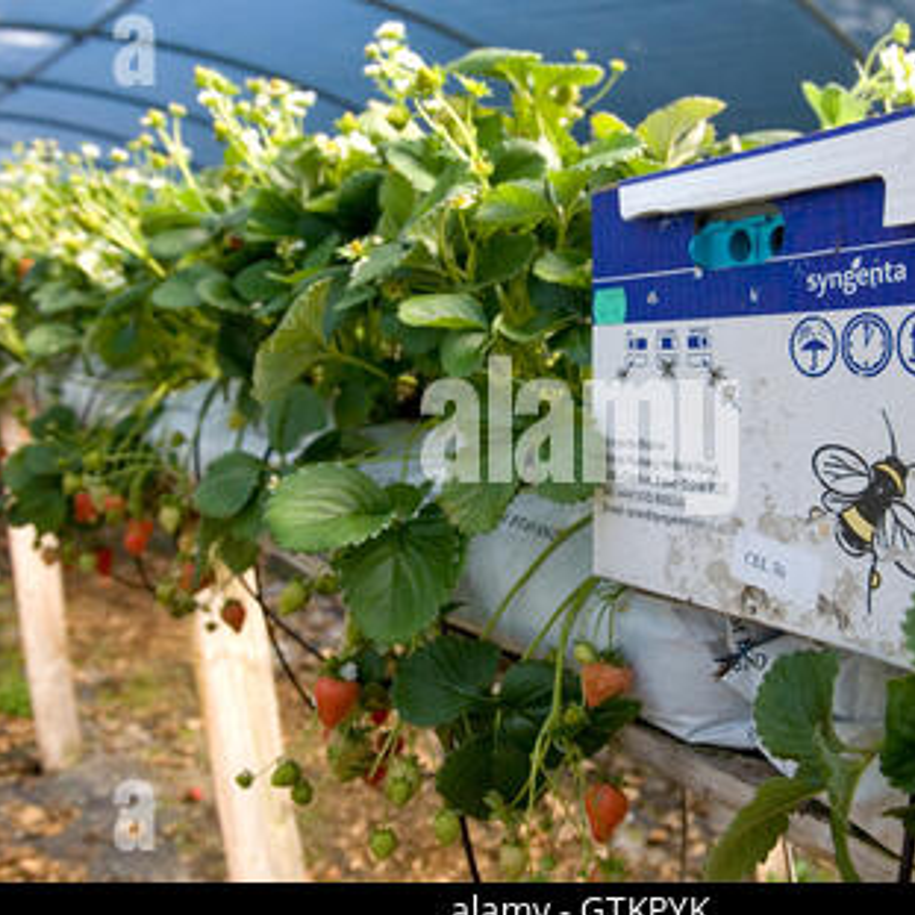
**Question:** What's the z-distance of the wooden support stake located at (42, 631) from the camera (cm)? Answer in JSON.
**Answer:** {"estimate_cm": 296.2}

